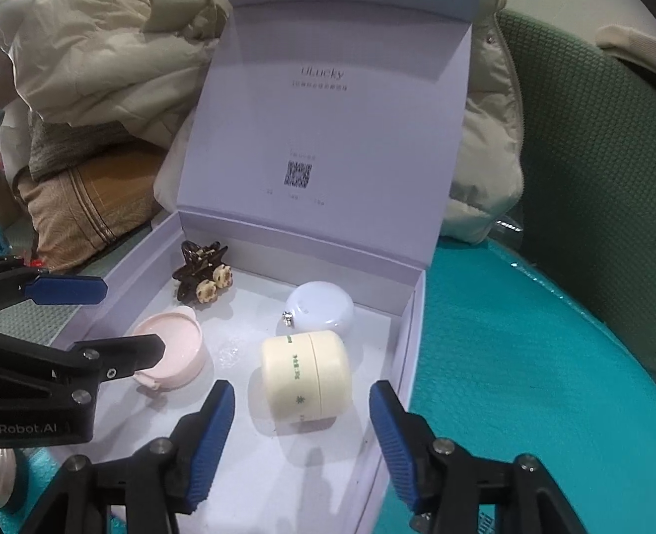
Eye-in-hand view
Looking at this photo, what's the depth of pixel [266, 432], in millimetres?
170mm
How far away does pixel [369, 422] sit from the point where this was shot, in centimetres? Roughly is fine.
18cm
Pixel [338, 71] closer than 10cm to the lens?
no
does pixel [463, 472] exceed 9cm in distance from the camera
no
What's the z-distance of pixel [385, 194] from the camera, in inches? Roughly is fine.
8in
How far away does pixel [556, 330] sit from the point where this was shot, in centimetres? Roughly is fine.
26cm
